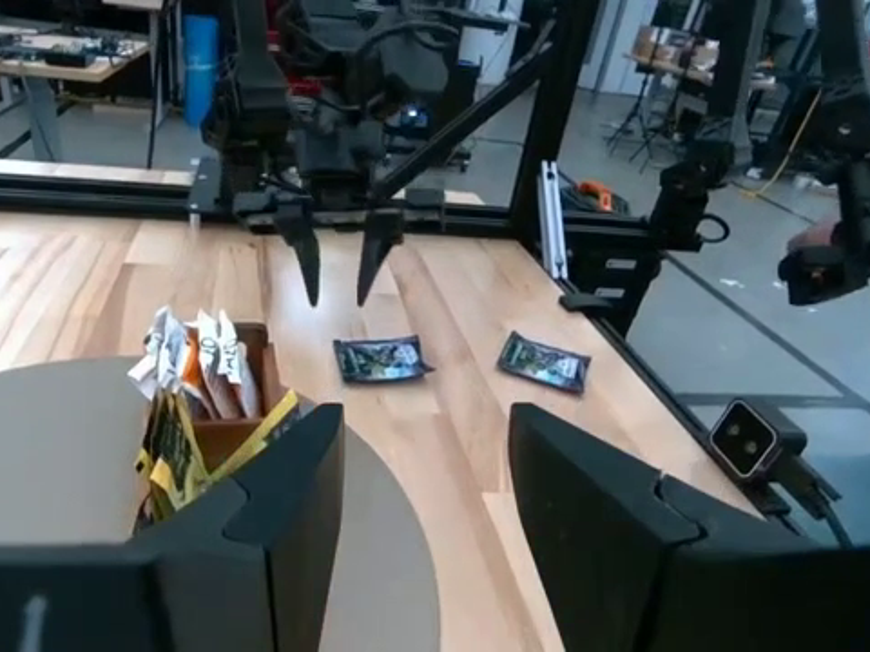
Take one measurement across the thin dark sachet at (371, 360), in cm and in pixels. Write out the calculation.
Actual span ≈ 7.0 cm
Edges: (338, 363), (421, 357)
Span in pixels = √((421 − 338)² + (363 − 357)²) = 83 px
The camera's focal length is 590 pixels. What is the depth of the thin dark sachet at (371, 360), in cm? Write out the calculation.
Distance = focal length × actual span ÷ span in pixels = 590 × 7.0 ÷ 83 = 49.8 cm
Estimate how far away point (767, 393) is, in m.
2.17
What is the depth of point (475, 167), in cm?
353.1
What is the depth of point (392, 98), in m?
0.46
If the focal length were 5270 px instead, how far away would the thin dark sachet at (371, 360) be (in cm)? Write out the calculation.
Distance = focal length × actual span ÷ span in pixels = 5270 × 7.0 ÷ 83 = 444.5 cm
